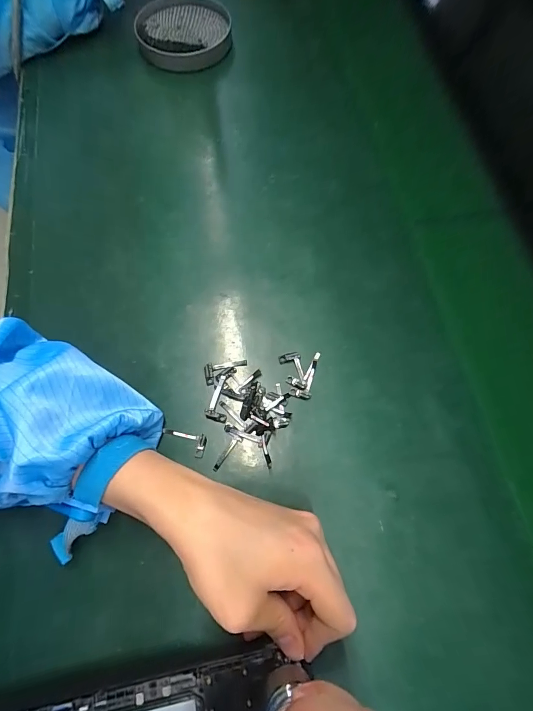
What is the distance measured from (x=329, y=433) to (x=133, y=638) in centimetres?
19.7

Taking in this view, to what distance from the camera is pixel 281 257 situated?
339 mm

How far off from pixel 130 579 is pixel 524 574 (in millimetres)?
283

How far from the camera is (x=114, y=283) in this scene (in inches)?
13.27

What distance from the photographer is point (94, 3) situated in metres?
0.430

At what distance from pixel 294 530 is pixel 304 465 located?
76 mm

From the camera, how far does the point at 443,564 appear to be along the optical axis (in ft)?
0.841

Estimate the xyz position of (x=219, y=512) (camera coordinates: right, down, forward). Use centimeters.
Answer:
(-2.8, 9.3, 21.0)

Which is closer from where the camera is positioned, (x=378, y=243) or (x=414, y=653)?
(x=414, y=653)

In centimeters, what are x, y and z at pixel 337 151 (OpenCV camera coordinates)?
(7.6, -21.7, 37.4)

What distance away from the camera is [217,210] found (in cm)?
35.5

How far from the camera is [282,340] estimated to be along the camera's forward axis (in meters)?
0.312

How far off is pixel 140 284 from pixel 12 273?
0.388 ft

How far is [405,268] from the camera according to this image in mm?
348

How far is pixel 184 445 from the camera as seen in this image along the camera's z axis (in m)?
0.279

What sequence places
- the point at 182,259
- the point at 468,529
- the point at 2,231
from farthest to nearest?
the point at 2,231, the point at 182,259, the point at 468,529

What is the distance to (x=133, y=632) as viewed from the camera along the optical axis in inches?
9.43

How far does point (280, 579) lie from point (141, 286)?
0.266 metres

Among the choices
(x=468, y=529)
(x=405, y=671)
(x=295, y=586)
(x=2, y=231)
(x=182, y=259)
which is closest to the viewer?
(x=295, y=586)

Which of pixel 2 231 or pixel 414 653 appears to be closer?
pixel 414 653

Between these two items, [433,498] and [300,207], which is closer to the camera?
[433,498]

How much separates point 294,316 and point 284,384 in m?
0.066

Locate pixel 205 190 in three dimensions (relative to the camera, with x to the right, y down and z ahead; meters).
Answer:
(-0.063, -0.170, 0.363)
